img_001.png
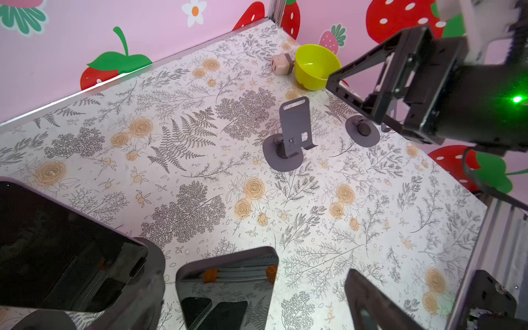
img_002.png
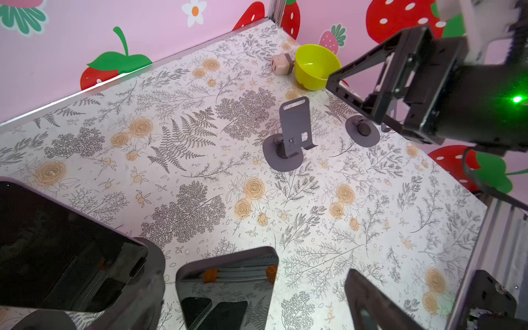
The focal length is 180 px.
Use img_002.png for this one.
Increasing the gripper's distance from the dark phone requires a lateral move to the right.
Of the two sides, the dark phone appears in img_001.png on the left.
